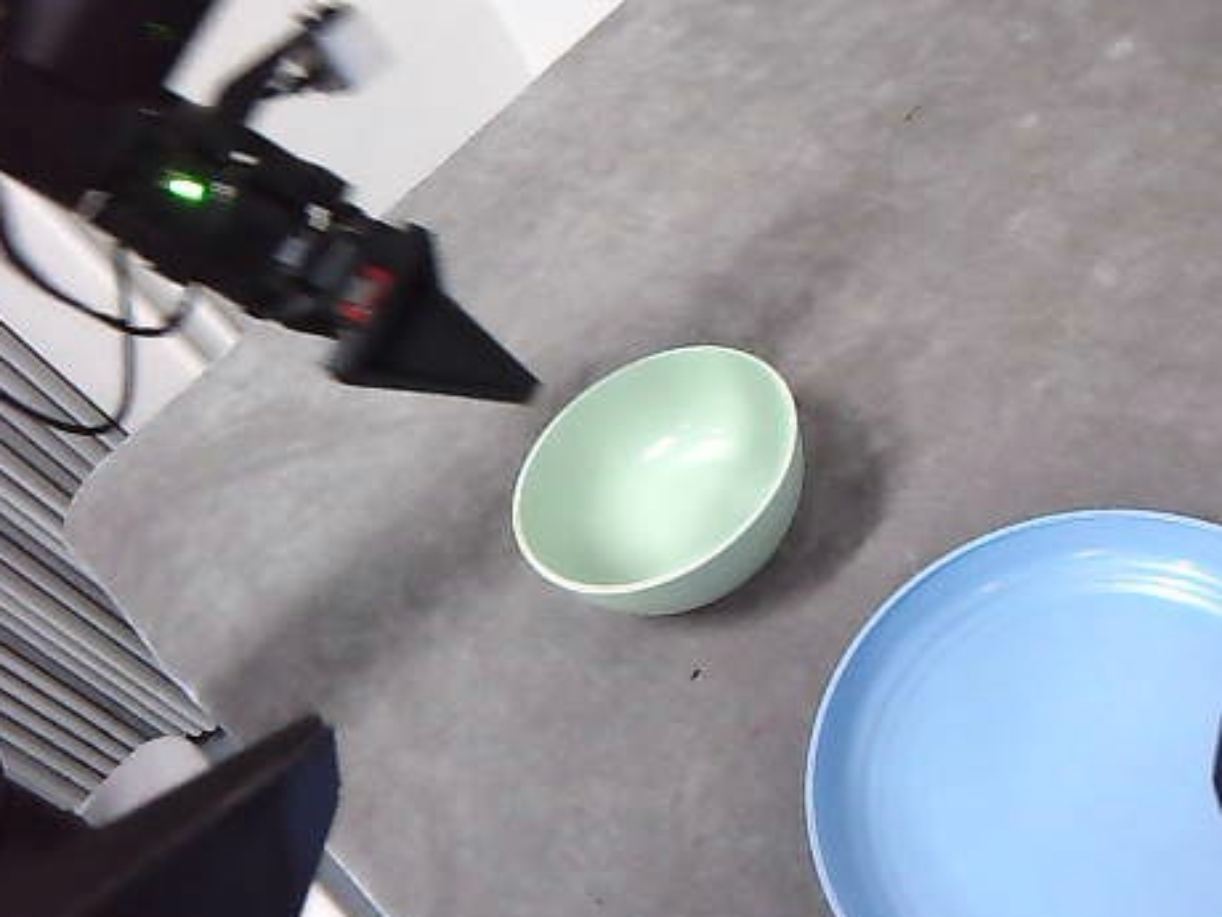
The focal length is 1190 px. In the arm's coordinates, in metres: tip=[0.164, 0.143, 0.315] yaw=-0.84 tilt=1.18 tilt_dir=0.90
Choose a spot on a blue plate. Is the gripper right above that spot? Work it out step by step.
Blue plate: pixel (1016, 833)
Where the gripper would land: below the image
Gap right in the image ≈ -0.028 m
Gap up in the image ≈ 0.134 m
Image right, in the arm's axes = (cos(yaw), sin(yaw)) = (cos(-0.84), sin(-0.84)) = (0.667, -0.745)
Image up, in the arm's axes = (-sin(yaw), cos(yaw)) = (0.745, 0.667)
Move = gap right · image right + gap up · image up = -0.028 · (0.667, -0.745) + 0.134 · (0.745, 0.667) = (0.081, 0.110) m
Target = tip + move = (0.164, 0.143) + (0.081, 0.110) = (0.245, 0.253) m
Length of the move = √(0.081² + 0.110²) = 0.137 m
Lined up (within 0.02 m)? 0.137 ≥ 0.02, so no
